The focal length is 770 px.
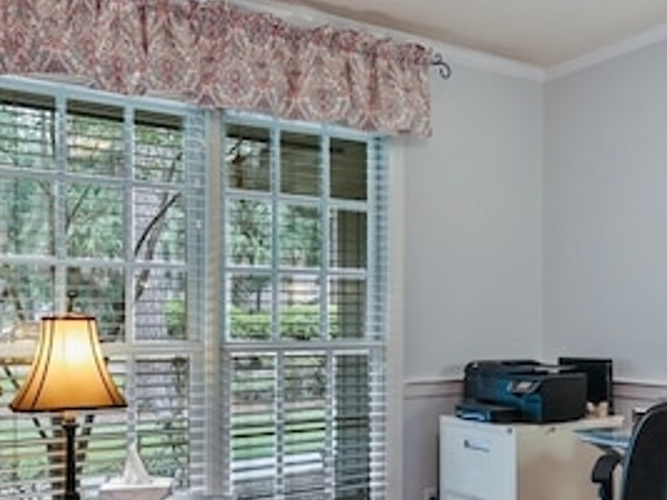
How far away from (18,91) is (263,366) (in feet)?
4.42

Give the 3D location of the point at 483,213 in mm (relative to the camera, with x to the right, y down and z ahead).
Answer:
(729, -166, 3755)

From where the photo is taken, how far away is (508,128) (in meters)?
3.87

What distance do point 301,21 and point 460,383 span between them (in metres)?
1.75

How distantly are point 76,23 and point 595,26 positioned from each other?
215 centimetres

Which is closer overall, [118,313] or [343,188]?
[118,313]

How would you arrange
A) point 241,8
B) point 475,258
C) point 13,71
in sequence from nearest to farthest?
1. point 13,71
2. point 241,8
3. point 475,258

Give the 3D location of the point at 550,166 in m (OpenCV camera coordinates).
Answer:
(1.10, -0.41, 3.93)

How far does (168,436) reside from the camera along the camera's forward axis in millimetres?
2920

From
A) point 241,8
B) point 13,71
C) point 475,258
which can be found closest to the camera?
point 13,71

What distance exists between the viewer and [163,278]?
9.73ft

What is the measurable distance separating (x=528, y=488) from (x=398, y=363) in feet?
2.53

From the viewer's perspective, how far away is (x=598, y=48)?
12.1ft

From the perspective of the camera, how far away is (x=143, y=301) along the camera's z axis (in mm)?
2911

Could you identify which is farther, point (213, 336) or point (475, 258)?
point (475, 258)

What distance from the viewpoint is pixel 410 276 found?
3.51 meters

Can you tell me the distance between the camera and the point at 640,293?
3448mm

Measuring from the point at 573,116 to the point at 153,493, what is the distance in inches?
105

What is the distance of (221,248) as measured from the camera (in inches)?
121

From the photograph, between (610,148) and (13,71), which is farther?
(610,148)

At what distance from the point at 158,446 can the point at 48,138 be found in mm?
1182

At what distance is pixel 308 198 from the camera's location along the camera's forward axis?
3.30 m

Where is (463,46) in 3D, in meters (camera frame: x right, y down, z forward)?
(0.61, -0.93, 3.68)
